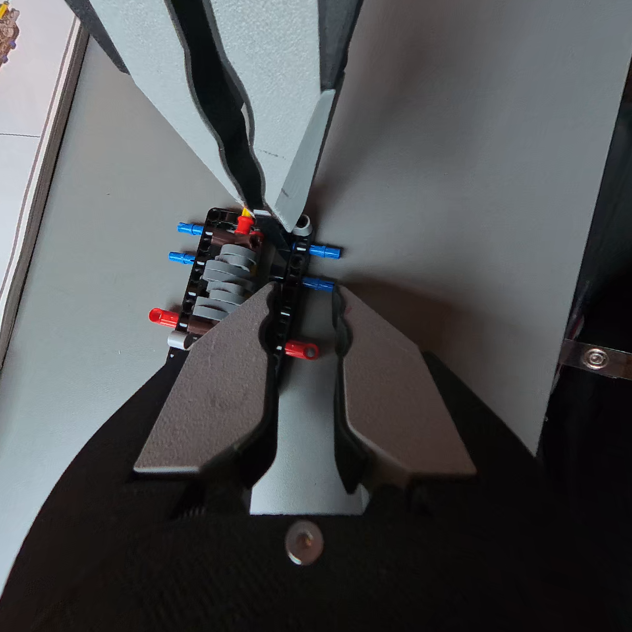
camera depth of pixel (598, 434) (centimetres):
17.9
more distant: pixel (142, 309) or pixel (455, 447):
pixel (142, 309)
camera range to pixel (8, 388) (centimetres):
17.6
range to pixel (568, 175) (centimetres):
14.6
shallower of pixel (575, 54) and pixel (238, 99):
pixel (238, 99)
